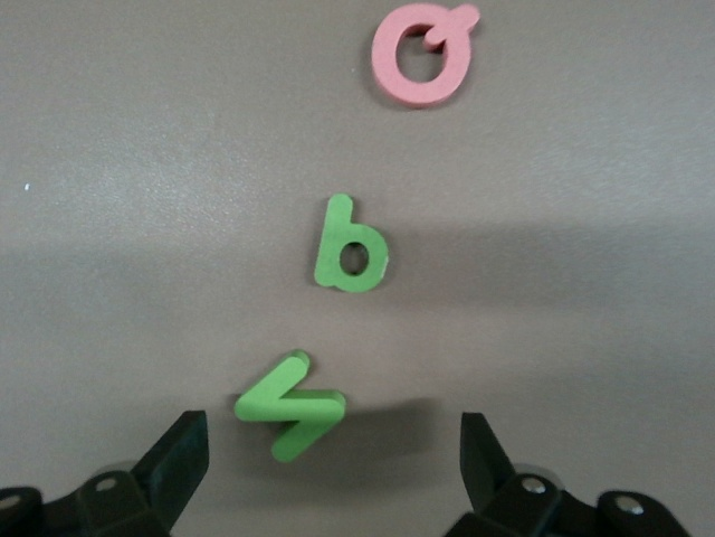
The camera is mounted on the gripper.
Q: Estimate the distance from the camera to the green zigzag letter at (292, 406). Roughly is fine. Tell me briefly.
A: It's about 156 millimeters away.
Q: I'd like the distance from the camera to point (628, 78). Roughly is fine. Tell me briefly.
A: Roughly 152 millimeters from the viewpoint.
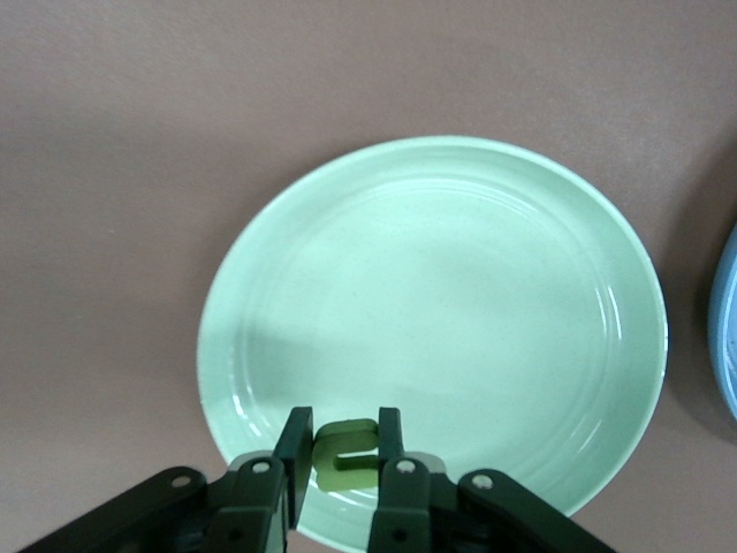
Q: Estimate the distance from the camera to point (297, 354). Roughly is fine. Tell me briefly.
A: It's about 208 millimeters away.
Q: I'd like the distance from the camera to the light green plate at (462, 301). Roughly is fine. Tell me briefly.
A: Roughly 203 millimeters from the viewpoint.
